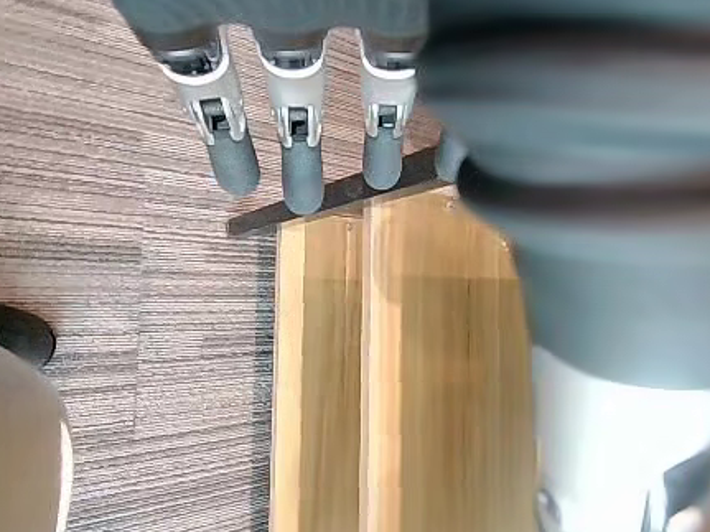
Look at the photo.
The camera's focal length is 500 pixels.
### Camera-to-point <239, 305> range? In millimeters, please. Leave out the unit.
646

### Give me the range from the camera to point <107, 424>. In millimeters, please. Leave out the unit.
553

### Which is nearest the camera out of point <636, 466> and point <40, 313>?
point <636, 466>

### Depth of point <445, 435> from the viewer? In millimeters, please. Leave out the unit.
406

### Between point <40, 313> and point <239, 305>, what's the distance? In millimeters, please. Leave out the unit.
225

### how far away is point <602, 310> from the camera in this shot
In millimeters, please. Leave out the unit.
63

